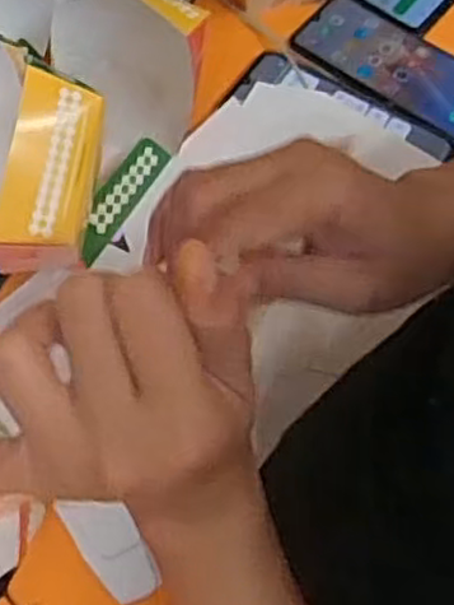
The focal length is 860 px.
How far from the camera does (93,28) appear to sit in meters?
0.62

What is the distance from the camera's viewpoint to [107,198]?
0.60 m

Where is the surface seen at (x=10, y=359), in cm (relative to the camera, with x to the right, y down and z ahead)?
(-5.7, 1.5, 22.8)

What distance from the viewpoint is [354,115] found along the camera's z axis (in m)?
0.65

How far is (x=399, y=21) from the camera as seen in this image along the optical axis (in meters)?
0.71

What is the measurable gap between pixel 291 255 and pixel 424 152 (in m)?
0.36

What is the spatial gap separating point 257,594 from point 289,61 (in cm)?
46.7

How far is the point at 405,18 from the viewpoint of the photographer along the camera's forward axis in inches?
27.96

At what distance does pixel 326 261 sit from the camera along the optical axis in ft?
1.00

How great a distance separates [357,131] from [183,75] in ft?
0.49

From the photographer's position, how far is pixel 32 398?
23.2cm

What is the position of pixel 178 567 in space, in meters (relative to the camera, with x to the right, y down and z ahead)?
(-0.017, 0.086, 0.309)

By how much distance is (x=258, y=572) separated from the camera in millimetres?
312

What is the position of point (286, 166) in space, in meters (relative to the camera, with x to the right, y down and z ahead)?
(0.020, -0.047, 0.296)

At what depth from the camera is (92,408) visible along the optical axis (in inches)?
9.14

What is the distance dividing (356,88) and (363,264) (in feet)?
1.32
